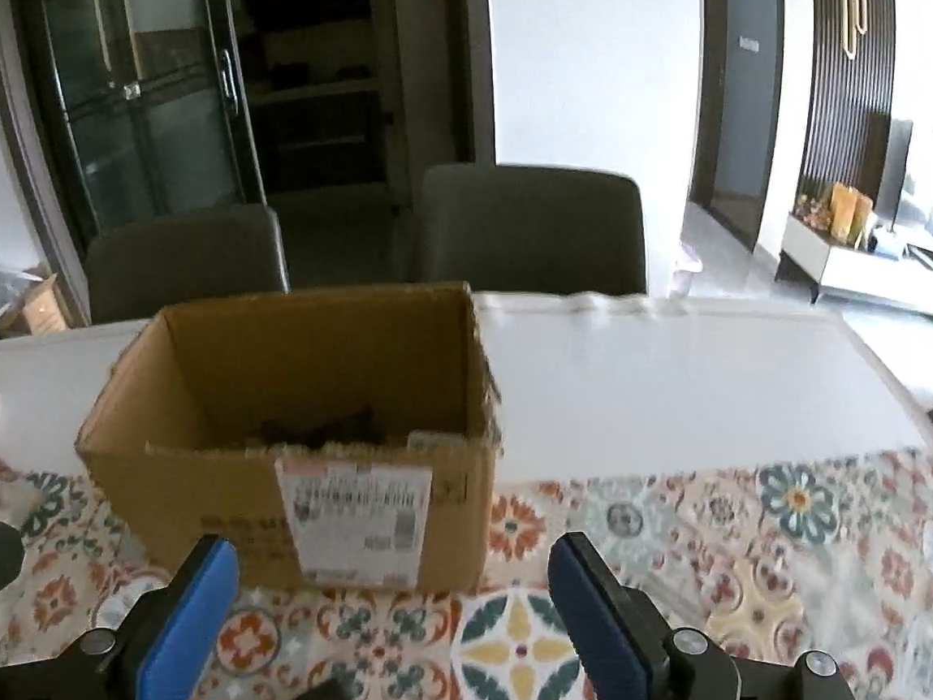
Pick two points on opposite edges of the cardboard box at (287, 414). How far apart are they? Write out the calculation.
Actual size: about 20.4 cm
Edges: (287, 295), (287, 588)
Size in pixels = 588 - 295 = 293 px
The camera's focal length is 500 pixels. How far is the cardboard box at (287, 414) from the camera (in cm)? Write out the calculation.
Depth = focal length * actual size / size in pixels = 500 * 20.4 / 293 = 34.8 cm
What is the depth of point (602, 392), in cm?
46.0
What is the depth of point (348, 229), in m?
2.57
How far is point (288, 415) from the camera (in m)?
0.41
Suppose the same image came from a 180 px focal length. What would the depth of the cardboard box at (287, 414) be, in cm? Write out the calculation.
Depth = focal length * actual size / size in pixels = 180 * 20.4 / 293 = 12.5 cm
